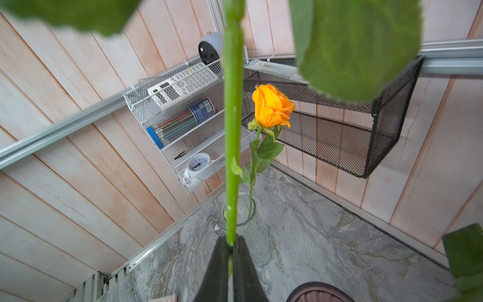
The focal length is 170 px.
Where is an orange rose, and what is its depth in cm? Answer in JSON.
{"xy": [274, 106], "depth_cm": 24.6}
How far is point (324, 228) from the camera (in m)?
0.46
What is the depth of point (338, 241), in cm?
42.8
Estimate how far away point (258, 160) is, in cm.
32.2
